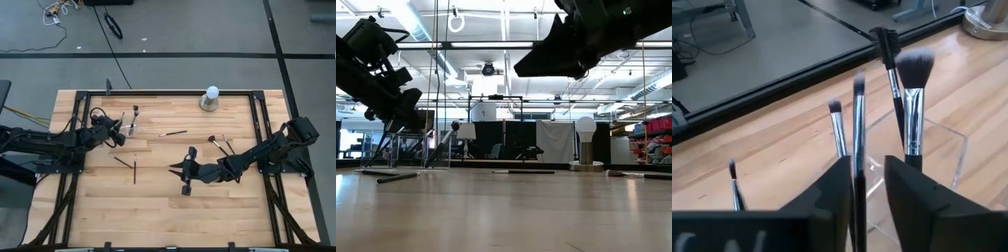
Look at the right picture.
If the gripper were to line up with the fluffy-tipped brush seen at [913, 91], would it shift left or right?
Right
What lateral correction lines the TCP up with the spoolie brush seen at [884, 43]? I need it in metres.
Right 0.014 m
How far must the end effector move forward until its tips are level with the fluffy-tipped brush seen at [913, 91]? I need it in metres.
0.060 m
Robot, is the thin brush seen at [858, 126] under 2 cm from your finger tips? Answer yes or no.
No
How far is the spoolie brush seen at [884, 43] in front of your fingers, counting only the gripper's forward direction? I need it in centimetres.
7.2 cm
